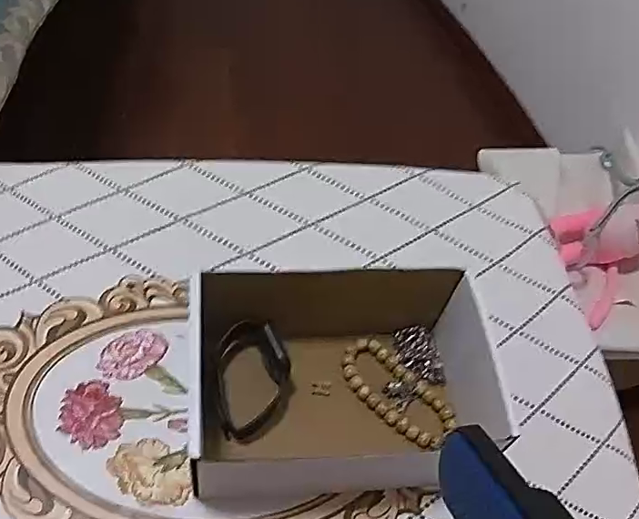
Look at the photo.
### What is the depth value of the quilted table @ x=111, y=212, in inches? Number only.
17.0

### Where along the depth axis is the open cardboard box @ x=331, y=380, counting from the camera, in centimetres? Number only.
36.7

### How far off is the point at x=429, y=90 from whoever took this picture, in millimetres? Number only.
1474

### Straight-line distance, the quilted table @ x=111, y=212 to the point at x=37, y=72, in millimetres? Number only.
1126

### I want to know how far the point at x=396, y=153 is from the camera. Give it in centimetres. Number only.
127.1

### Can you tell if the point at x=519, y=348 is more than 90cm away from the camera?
no

